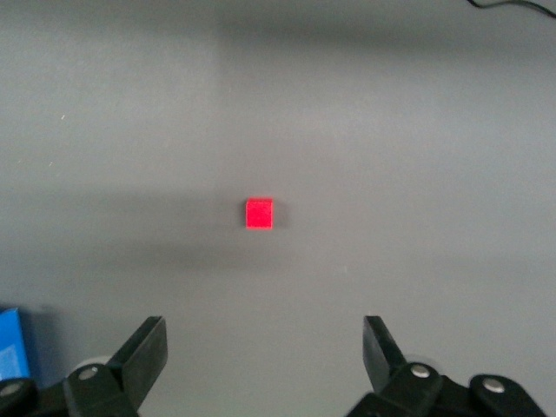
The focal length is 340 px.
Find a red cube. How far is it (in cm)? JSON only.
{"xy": [259, 206], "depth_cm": 47.1}
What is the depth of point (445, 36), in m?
0.437
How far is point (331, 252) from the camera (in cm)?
50.9
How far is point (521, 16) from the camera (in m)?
0.433
